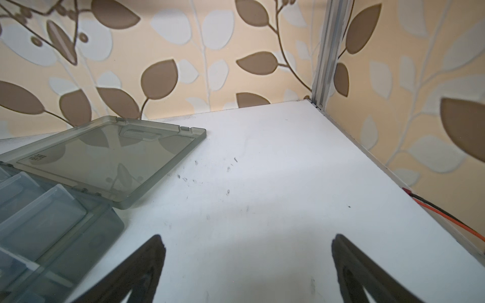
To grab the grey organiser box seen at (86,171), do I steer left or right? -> left
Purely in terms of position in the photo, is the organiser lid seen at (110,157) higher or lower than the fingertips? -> higher
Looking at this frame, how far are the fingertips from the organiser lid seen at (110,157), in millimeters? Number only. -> 346
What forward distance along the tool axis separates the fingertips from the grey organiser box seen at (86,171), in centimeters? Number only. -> 18.4
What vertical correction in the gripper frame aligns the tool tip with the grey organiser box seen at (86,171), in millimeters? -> down: 78
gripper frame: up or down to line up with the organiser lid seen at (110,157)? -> down
